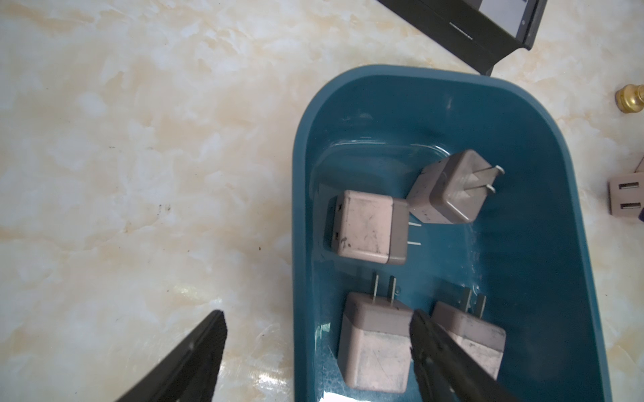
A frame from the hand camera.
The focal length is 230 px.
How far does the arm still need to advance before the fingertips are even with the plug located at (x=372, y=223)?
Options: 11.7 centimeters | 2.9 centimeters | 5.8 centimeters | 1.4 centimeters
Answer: 5.8 centimeters
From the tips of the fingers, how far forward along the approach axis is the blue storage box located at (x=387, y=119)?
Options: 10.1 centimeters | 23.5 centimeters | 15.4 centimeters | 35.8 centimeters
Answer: 10.1 centimeters
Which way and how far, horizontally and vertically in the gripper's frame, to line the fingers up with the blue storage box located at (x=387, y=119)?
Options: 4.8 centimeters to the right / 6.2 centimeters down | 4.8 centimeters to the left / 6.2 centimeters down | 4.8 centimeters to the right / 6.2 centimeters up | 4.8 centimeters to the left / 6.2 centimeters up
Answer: 4.8 centimeters to the right / 6.2 centimeters up
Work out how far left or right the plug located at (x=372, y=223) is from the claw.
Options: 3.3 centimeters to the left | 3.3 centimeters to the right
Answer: 3.3 centimeters to the right
